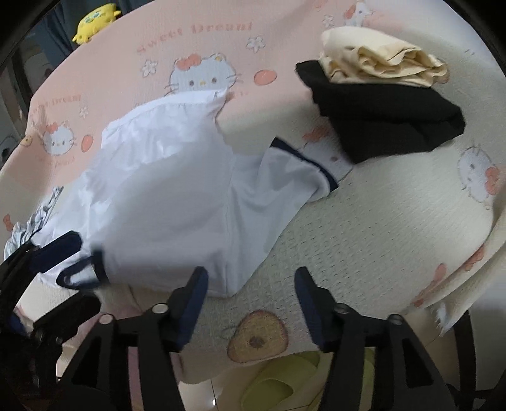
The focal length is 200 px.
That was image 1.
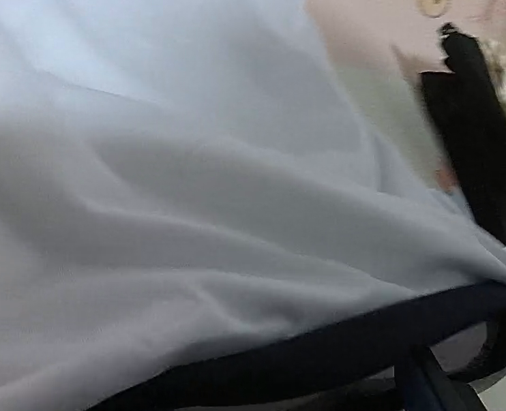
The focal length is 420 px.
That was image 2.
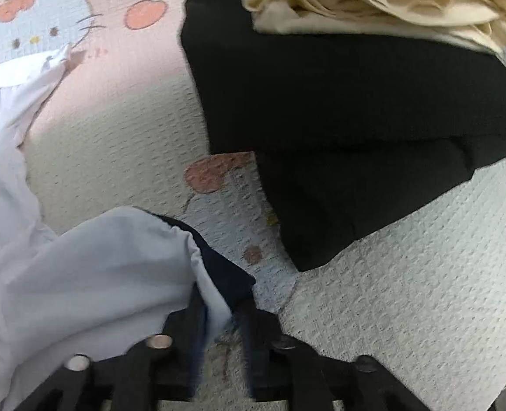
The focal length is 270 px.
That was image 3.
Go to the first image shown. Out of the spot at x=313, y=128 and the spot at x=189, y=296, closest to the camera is the spot at x=189, y=296.
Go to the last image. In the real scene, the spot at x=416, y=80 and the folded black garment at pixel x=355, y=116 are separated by 33 millimeters, point to point.
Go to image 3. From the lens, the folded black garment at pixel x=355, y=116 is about 88 millimeters away.
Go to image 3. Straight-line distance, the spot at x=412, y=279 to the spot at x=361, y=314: 37 millimeters.
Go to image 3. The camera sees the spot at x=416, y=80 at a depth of 83 millimeters.
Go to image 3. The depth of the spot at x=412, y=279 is 121 millimeters.
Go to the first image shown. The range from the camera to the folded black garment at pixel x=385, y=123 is 190 millimeters.
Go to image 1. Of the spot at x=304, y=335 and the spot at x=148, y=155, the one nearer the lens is the spot at x=304, y=335.
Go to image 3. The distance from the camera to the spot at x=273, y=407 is 90 millimeters.
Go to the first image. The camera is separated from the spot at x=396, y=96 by 166 millimeters.
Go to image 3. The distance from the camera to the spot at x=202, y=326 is 85 millimeters.
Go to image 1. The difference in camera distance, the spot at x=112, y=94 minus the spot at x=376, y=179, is 188 millimeters.
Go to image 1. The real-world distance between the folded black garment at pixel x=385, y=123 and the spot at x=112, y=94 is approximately 681 millimeters.
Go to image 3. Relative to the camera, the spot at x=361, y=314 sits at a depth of 112 millimeters.
